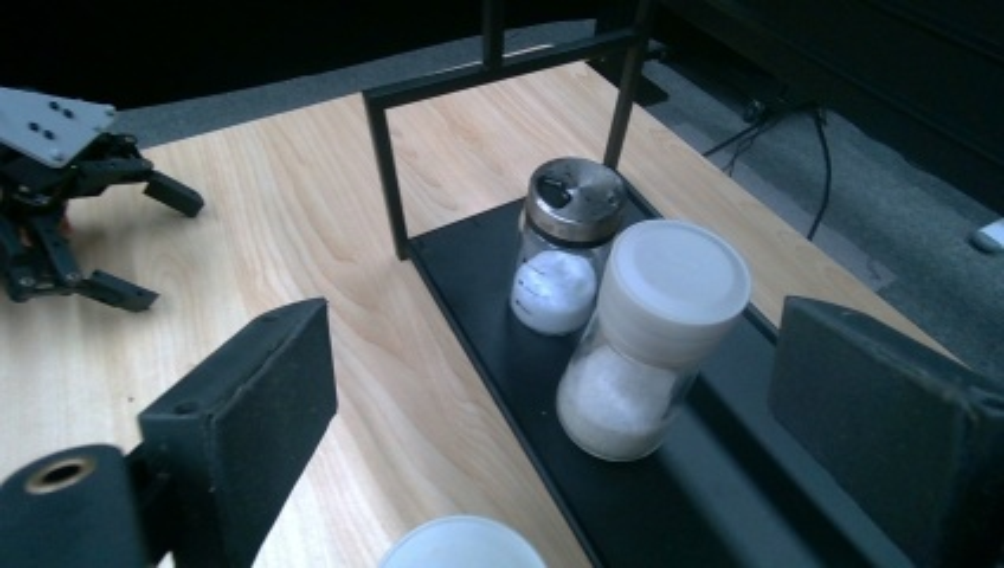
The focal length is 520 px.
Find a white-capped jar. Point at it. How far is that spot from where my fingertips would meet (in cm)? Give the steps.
Where the fingertips would meet: at (542, 315), depth ≈ 11.2 cm
White-capped jar: at (673, 289), depth ≈ 20.0 cm
Ahead = object depth - fingertip depth = 20.0 - 11.2 = 8.8 cm
Right of the fingertips ≈ 5.8 cm
Down from the fingertips ≈ -0.5 cm
Straight-line distance = sqrt(ahead^2 + right^2 + down^2) = sqrt(8.8^2 + 5.8^2 + (-0.5)^2) = 10.6 cm
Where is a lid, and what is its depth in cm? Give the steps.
Position in the image: (576, 197)
Opposite edges: (530, 192), (620, 210)
Apparent size = sqrt((620 - 530)^2 + (210 - 192)^2) = 92 px
Actual size ≈ 5.0 cm
Distance from the camera = focal length * actual size / apparent size = 520 * 5.0 / 92 = 28.3 cm
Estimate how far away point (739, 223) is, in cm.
45.3
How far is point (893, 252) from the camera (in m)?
1.41
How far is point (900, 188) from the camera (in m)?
1.59
